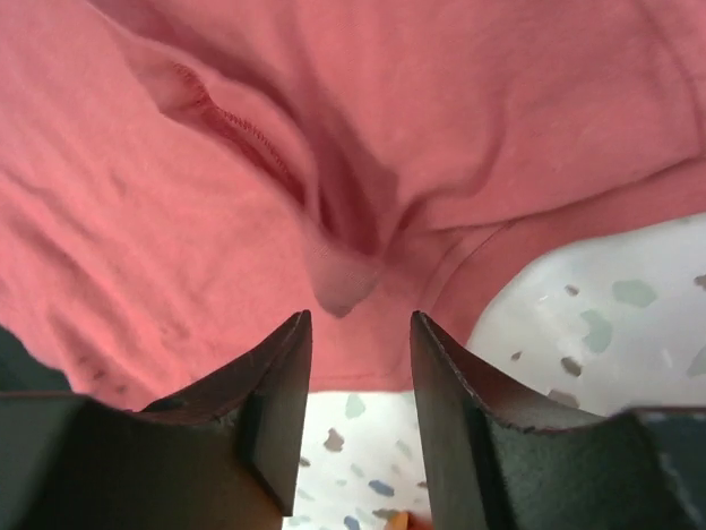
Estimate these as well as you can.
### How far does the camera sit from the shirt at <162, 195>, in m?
0.216

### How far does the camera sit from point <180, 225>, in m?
0.221

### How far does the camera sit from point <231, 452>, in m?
0.061

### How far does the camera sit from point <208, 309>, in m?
0.240

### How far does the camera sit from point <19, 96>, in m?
0.221

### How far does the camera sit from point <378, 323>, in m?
0.197

